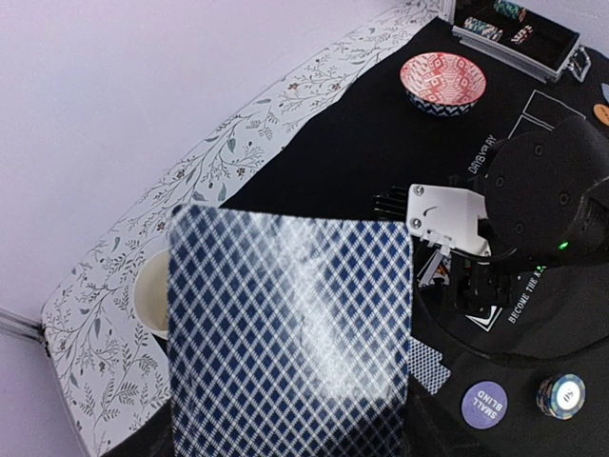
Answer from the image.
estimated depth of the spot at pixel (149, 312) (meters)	0.302
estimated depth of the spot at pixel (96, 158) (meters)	0.396
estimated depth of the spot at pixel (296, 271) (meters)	0.075
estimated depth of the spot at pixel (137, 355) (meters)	0.356
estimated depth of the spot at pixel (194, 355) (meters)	0.065
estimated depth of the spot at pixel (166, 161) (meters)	0.486
